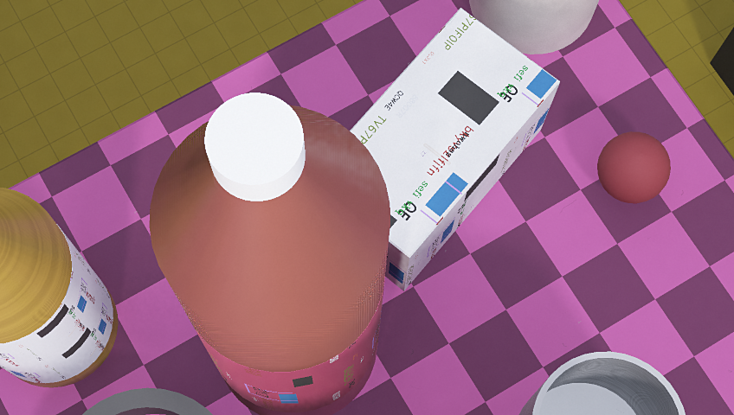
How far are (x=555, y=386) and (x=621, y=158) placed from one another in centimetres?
12.8

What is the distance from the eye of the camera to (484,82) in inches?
25.27

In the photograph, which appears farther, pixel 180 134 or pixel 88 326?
pixel 180 134

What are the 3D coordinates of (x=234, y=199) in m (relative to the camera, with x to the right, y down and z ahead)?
(-0.042, -0.003, 0.389)

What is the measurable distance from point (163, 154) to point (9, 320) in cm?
19.4

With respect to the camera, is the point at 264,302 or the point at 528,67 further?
the point at 528,67

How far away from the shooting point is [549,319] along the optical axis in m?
0.677

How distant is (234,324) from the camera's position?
435 mm

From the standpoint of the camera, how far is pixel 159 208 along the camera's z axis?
440mm

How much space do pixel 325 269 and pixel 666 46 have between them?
1106 mm

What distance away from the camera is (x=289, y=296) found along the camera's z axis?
1.391 ft

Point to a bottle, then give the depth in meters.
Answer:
(277, 252), 0.408 meters

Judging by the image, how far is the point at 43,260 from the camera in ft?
1.746

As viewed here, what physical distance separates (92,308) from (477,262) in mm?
213

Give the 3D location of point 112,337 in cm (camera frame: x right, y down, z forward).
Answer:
(-13.7, 7.0, 66.4)

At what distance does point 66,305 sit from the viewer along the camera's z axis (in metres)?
0.564

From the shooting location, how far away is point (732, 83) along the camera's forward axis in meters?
1.414

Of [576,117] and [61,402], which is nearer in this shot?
[61,402]
